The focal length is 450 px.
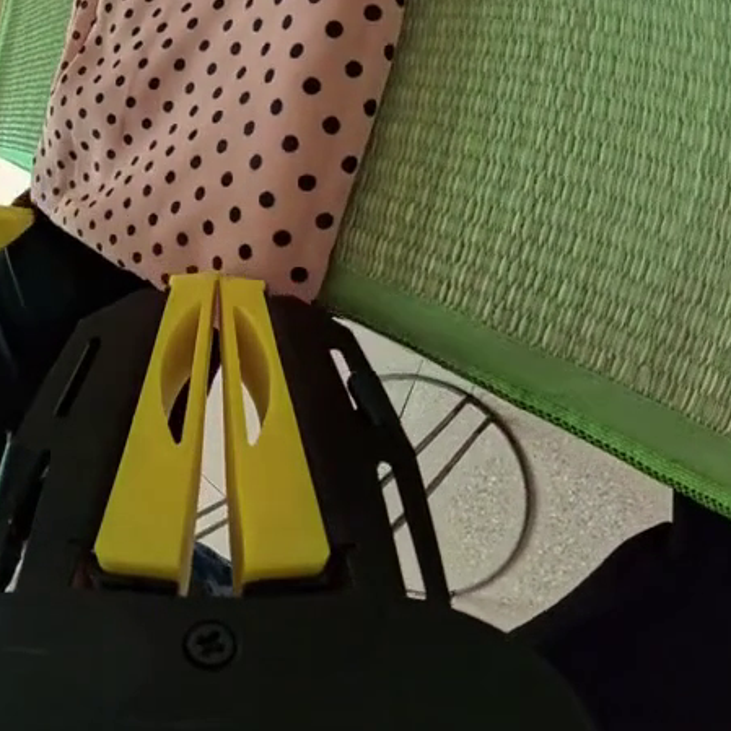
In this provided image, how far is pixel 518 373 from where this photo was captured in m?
0.162

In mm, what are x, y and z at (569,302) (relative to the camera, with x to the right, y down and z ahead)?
(69, -19, 150)

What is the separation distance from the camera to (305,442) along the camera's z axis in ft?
0.264

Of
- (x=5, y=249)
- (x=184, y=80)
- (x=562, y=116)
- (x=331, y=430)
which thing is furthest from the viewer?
(x=5, y=249)

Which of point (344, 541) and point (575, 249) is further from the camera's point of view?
point (575, 249)

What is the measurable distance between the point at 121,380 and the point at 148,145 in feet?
0.591

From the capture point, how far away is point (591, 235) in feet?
0.470

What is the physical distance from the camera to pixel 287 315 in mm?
106

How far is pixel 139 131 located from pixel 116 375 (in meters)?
0.191

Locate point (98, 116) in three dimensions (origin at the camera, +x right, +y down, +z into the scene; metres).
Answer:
(-0.146, -0.142, 0.201)

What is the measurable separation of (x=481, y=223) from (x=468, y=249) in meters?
0.010

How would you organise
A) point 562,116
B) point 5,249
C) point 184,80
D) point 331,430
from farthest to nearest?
point 5,249, point 184,80, point 562,116, point 331,430

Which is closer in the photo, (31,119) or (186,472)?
(186,472)

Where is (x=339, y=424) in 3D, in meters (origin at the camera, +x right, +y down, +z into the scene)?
(-0.005, 0.011, 0.085)

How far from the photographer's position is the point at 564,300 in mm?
151

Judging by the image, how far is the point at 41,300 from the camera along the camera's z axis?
25.0 centimetres

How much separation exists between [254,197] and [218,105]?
0.054 m

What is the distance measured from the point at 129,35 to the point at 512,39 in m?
0.205

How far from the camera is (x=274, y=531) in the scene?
0.222ft

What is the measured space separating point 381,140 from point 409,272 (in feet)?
0.177

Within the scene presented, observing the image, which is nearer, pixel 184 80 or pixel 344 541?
pixel 344 541

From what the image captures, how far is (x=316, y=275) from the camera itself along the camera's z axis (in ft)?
0.597

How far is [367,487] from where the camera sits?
7.7cm
